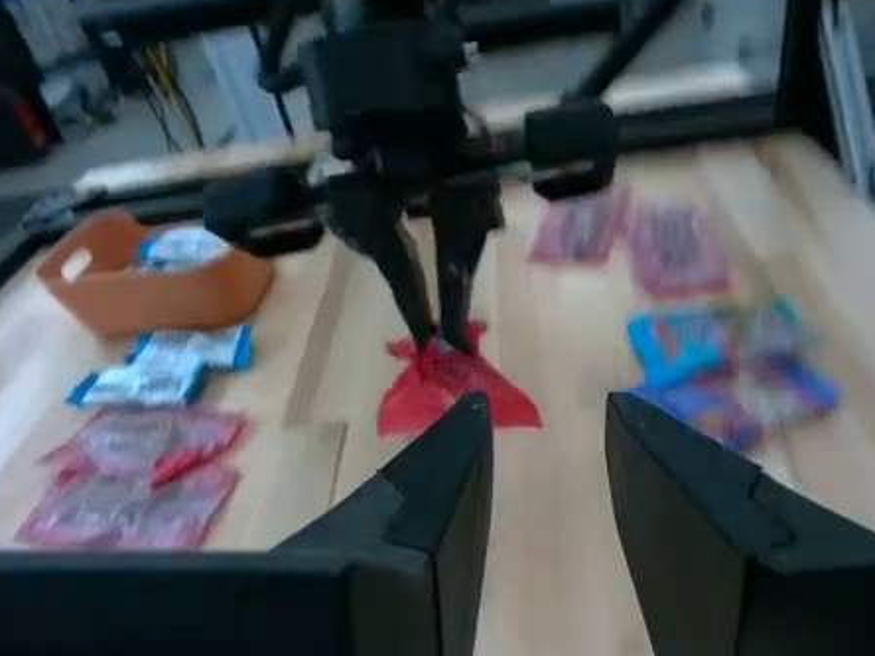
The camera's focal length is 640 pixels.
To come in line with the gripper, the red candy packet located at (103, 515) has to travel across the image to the right.
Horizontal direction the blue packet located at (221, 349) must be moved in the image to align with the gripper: right.
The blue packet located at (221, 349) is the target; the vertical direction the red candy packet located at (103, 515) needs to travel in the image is up.
